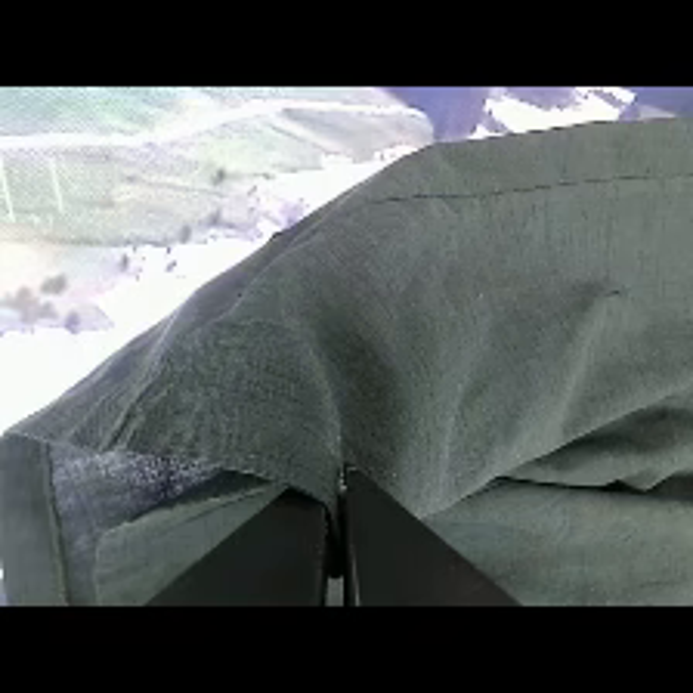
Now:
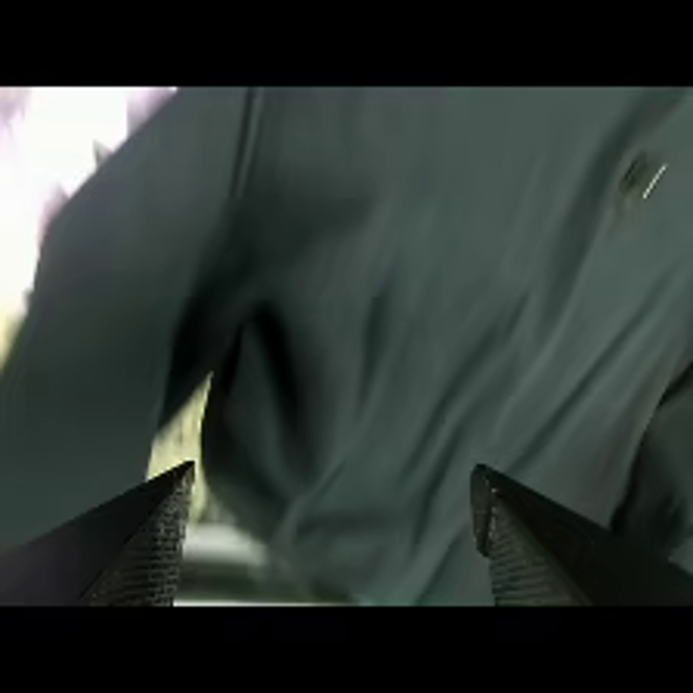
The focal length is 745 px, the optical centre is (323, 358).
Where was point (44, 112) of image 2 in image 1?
out of view
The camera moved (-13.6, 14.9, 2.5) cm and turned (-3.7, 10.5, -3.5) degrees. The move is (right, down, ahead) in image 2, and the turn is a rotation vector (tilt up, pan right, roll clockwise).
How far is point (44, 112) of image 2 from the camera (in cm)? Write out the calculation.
Match in image 1: out of view, so can't triangulate
Depth ≈ 24.8 cm
